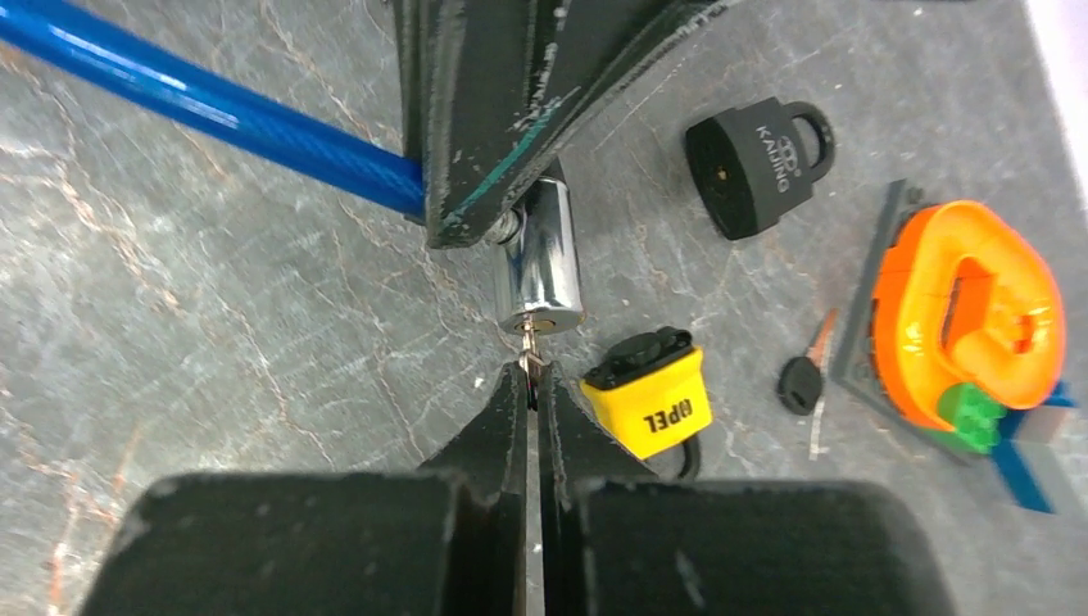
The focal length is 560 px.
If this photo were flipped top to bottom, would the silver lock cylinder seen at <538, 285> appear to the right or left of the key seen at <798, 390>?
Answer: left
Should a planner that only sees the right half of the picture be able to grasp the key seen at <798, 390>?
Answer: yes
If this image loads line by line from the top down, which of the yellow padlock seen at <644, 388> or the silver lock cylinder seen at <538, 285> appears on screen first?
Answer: the silver lock cylinder
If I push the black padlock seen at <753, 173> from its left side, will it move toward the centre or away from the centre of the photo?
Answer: away from the centre
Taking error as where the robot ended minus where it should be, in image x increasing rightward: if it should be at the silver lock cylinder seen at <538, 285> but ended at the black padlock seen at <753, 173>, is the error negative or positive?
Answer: positive
